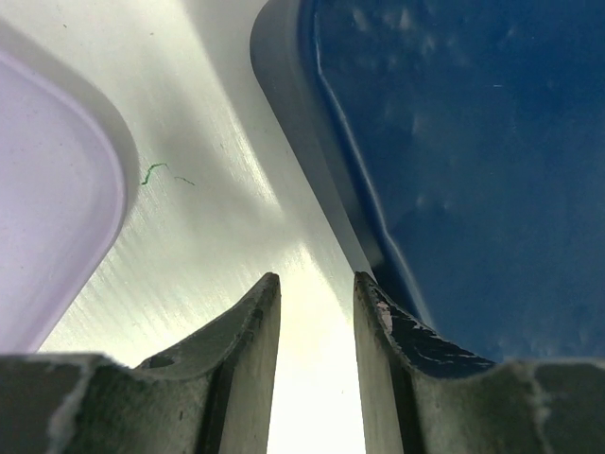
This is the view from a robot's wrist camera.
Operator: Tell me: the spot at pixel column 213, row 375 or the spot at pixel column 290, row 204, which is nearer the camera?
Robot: spot at pixel column 213, row 375
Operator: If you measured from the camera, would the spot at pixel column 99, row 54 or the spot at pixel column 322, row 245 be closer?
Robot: spot at pixel column 99, row 54
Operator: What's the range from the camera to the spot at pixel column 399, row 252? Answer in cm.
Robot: 12.9
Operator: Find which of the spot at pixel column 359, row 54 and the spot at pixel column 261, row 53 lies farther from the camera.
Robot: spot at pixel column 261, row 53
